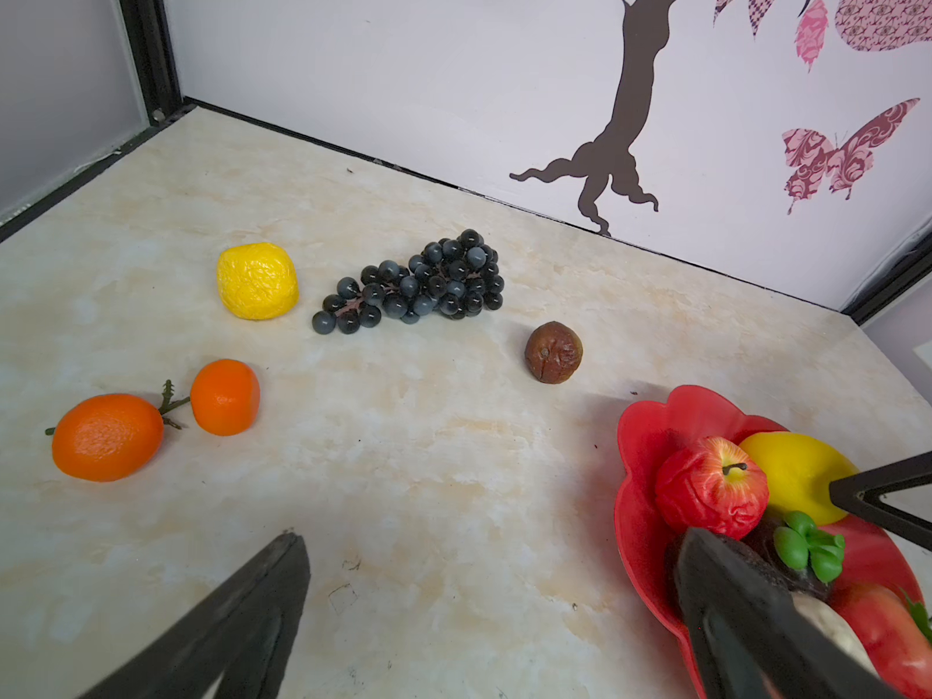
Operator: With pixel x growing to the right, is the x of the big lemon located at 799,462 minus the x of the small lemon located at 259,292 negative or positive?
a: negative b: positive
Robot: b
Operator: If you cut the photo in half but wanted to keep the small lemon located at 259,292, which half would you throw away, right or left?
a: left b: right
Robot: b
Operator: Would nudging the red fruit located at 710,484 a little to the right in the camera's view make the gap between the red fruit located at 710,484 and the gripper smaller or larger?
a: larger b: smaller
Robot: a
